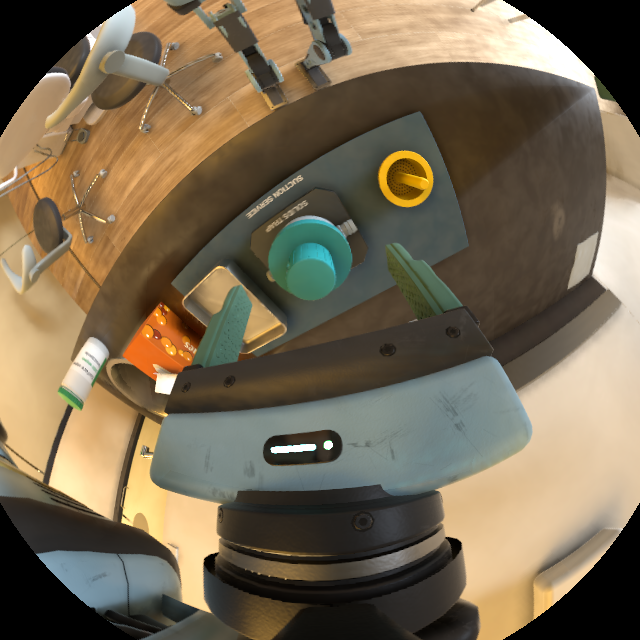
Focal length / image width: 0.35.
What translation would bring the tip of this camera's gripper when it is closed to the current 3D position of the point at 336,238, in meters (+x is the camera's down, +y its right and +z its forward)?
(-0.055, 0.021, 0.072)

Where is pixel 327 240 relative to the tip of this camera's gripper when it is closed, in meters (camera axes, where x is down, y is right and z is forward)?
(-0.053, 0.012, 0.073)

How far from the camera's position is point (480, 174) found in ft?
0.71

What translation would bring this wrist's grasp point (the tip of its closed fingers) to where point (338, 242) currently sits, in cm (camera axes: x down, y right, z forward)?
(-5.1, 2.4, 7.5)

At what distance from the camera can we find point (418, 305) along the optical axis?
99 mm

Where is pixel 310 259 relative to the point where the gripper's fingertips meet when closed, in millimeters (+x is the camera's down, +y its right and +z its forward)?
(-24, -5, 45)

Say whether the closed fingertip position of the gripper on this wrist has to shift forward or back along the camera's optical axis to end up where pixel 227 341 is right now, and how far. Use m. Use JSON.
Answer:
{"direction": "back", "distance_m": 0.033}

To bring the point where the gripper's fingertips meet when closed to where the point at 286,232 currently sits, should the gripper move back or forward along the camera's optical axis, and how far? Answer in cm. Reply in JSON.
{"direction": "forward", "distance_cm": 6.4}

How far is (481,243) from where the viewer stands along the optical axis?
0.29 metres

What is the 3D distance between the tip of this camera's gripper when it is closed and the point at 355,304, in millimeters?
217

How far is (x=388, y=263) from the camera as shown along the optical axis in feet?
0.46

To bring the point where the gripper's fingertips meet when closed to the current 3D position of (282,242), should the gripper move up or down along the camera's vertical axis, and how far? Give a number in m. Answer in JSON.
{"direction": "up", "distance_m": 0.051}

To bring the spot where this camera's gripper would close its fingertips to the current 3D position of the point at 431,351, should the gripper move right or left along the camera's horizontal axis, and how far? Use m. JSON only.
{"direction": "right", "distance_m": 0.034}

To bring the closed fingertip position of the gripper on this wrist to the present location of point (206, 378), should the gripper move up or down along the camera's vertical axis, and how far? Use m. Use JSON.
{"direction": "down", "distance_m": 0.051}

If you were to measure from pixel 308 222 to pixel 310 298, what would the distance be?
0.08 m

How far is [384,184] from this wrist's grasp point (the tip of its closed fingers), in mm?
158

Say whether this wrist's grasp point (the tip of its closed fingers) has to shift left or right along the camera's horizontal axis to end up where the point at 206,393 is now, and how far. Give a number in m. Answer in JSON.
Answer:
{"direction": "left", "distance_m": 0.034}

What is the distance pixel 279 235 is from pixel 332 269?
6.8 centimetres

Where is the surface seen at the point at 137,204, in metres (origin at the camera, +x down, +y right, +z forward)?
(-0.699, -1.104, 0.891)

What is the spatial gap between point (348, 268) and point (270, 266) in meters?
0.09
